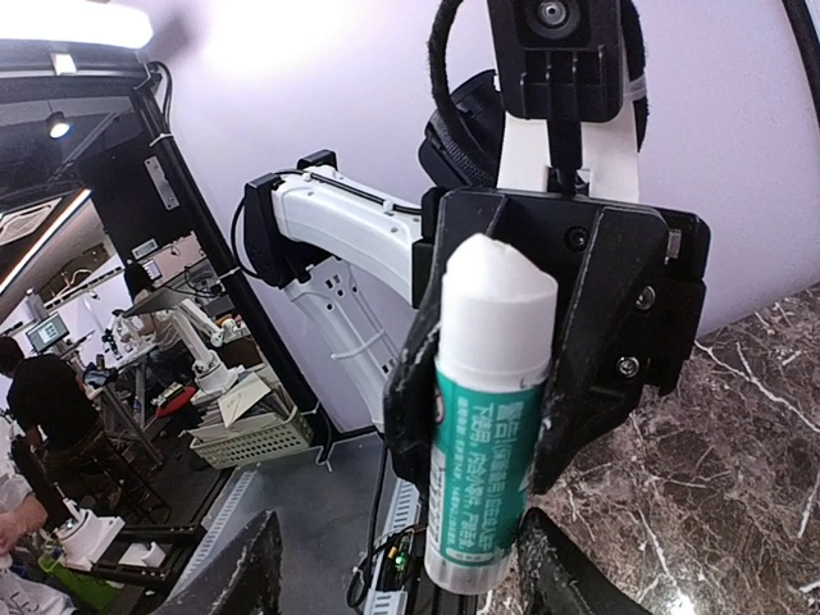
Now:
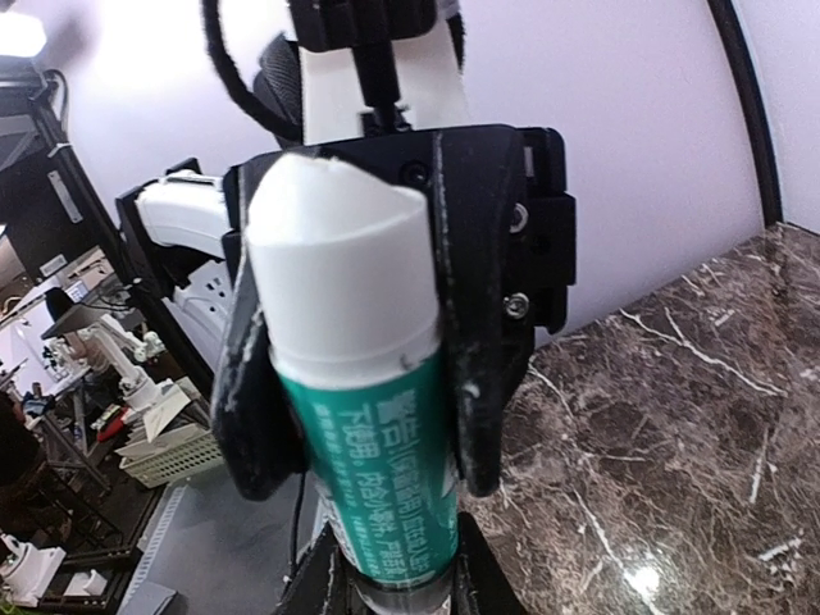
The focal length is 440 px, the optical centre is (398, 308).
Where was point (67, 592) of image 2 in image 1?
[122, 561]
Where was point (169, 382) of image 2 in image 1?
[243, 369]
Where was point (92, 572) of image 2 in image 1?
[152, 544]
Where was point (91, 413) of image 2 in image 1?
[152, 388]
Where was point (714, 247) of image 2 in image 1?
[787, 286]
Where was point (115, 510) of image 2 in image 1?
[166, 484]
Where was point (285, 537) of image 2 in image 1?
[356, 529]
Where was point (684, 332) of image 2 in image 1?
[753, 368]
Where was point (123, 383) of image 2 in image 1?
[196, 365]
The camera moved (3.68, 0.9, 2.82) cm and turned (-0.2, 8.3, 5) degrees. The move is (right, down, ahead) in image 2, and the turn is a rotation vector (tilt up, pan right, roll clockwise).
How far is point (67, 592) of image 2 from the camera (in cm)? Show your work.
In image 1: (122, 561)
Lens distortion: too large to triangulate
Estimated depth ~ 52.5 cm
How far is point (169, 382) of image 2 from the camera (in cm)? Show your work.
In image 1: (243, 369)
Lens distortion: too large to triangulate
Estimated depth ~ 120.6 cm
